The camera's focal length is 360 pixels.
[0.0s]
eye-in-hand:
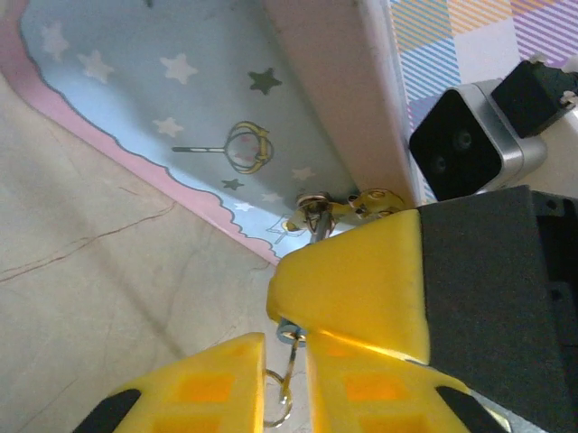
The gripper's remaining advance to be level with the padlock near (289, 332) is 1.1 cm.
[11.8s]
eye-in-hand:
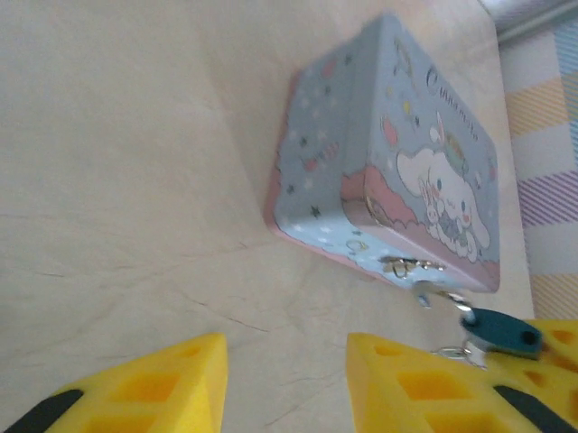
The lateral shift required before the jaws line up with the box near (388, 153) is 5.2 cm to the right.
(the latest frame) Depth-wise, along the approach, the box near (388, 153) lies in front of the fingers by 10.5 cm.
